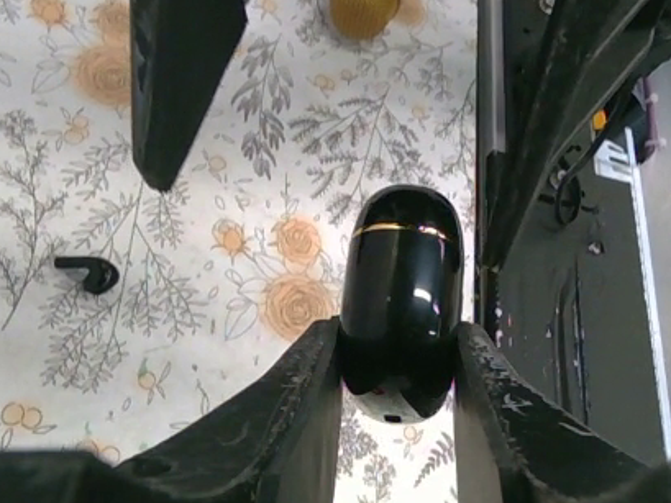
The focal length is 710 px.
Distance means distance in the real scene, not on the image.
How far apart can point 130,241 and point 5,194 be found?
6.4cm

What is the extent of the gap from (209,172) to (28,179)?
3.63 inches

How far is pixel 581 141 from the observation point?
1.660 feet

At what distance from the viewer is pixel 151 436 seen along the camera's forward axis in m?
0.343

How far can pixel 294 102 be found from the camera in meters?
0.454

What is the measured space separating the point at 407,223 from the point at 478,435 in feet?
0.172

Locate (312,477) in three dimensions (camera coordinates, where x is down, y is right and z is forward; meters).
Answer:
(0.030, -0.003, 0.094)

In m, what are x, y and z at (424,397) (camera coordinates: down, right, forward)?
(0.027, 0.017, 0.131)

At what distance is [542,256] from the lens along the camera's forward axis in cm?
46.1

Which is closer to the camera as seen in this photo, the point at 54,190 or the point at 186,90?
the point at 186,90

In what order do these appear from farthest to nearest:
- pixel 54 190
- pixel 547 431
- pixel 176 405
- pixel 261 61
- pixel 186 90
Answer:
1. pixel 261 61
2. pixel 54 190
3. pixel 176 405
4. pixel 186 90
5. pixel 547 431

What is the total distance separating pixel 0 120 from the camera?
386mm

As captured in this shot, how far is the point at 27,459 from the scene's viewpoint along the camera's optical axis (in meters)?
0.036

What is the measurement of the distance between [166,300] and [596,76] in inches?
10.75

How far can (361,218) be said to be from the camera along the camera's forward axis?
0.136 m

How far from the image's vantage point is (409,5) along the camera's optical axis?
52.7 centimetres

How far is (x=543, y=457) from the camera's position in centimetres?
7.7

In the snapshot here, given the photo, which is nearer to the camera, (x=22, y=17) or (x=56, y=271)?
(x=56, y=271)

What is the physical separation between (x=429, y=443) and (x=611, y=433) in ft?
0.404

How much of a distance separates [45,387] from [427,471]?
19.5 cm

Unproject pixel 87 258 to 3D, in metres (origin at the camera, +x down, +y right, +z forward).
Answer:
(0.003, -0.120, 0.358)

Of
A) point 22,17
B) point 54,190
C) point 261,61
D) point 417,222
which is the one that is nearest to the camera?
point 417,222

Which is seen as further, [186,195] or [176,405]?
[186,195]
